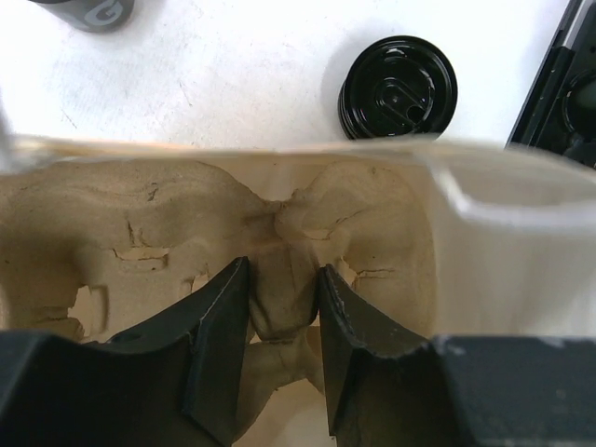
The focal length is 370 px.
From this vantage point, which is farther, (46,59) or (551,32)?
(551,32)

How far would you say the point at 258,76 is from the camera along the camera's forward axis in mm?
322

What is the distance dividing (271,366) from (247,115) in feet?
0.792

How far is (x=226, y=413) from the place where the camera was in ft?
0.316

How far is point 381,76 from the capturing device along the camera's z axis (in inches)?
11.33

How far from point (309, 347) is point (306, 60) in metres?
0.266

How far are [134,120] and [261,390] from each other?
0.266 m

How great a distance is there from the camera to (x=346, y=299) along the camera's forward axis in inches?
3.96

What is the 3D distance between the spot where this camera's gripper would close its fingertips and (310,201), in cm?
3.0

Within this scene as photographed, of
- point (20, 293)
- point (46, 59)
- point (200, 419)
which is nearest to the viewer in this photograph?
point (200, 419)

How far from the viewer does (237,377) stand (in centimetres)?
11.3

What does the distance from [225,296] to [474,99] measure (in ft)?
1.116

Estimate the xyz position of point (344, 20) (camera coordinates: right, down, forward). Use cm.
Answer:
(4.3, -18.5, 32.4)

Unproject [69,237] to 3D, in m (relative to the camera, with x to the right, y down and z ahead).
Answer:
(-0.092, 0.004, 0.147)

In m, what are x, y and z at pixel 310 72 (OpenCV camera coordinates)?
(0.013, -0.139, 0.326)

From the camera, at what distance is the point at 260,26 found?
31.7 centimetres

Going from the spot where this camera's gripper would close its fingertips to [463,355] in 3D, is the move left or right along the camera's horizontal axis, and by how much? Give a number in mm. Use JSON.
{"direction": "right", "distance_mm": 20}

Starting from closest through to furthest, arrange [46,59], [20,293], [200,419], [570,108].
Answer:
[200,419] → [20,293] → [46,59] → [570,108]

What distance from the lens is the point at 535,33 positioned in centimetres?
34.7

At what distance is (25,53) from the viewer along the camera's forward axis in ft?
0.978

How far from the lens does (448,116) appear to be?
29.3 centimetres

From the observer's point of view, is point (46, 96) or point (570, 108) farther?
point (570, 108)

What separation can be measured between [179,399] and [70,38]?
1.138 feet

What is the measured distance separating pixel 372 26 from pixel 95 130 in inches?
10.25

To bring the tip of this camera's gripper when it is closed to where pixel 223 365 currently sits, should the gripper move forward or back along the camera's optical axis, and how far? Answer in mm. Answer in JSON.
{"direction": "back", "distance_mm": 59}

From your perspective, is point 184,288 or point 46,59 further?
point 46,59

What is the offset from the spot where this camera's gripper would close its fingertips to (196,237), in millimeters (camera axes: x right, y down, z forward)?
(-38, -13, 9)
